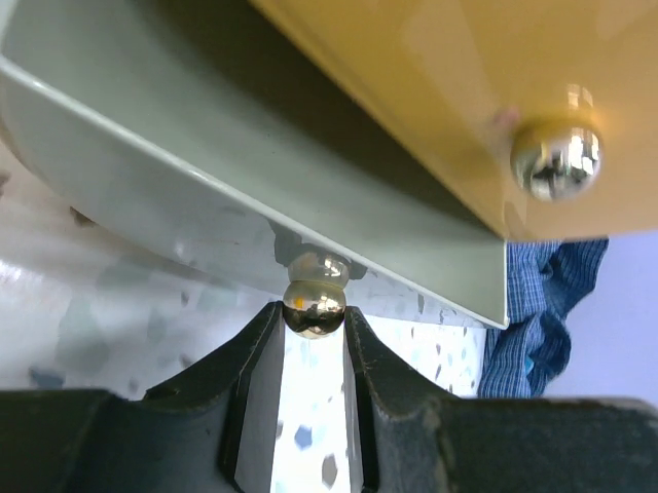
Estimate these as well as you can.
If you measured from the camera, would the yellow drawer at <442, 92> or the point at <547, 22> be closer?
The point at <547, 22>
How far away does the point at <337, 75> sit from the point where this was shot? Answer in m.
About 0.093 metres
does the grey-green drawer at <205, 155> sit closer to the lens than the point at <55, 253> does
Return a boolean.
False
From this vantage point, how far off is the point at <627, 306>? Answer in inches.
About 23.1 inches
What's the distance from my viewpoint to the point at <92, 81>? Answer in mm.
About 114 millimetres
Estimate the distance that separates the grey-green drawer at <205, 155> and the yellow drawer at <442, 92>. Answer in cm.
About 10.4 centimetres
